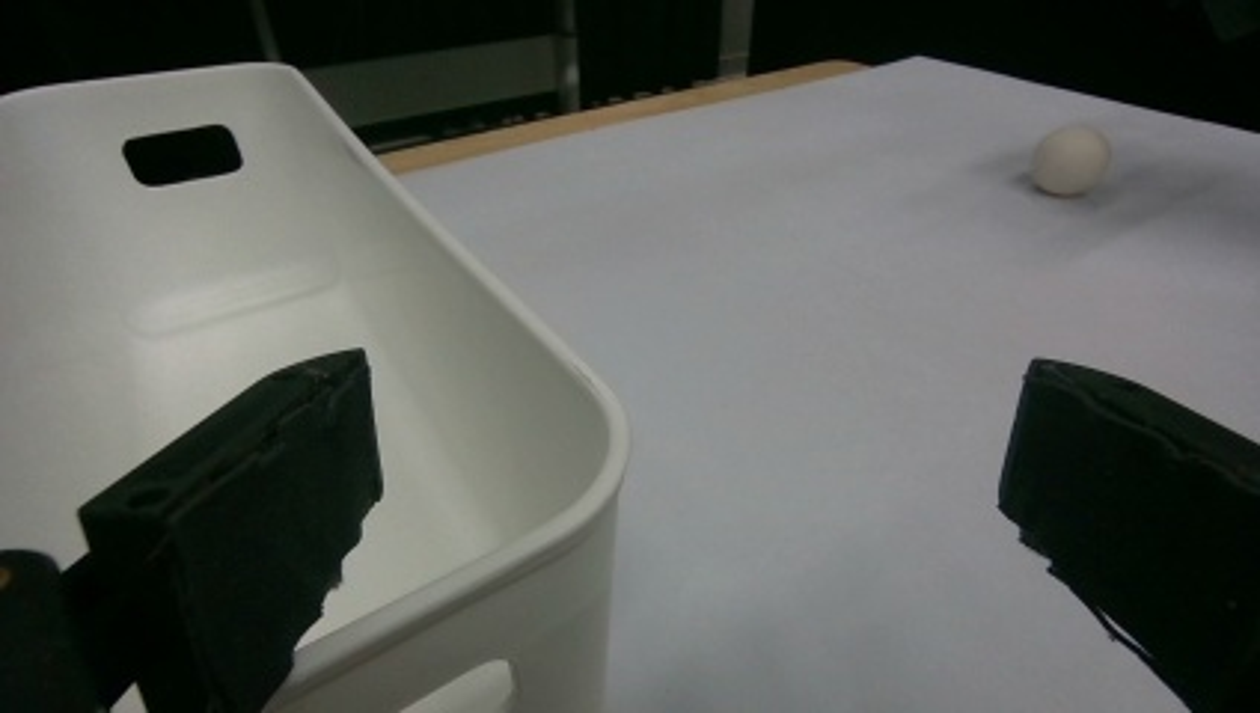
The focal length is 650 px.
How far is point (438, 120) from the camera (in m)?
1.867
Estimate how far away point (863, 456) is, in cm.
22.3
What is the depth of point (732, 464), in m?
0.219
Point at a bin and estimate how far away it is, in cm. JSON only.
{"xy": [179, 343], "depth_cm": 26.7}
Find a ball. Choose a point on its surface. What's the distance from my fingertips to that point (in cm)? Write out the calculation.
Where the fingertips would meet: pixel (685, 399), depth ≈ 11.4 cm
Ball: pixel (1071, 158), depth ≈ 37.3 cm
Forward = object depth - fingertip depth = 37.3 - 11.4 = 25.9 cm
Right of the fingertips ≈ 24.8 cm
Down from the fingertips ≈ -12.3 cm
Distance = √(forward² + right² + down²) = √(25.9² + 24.8² + (-12.3)²) = 37.9 cm
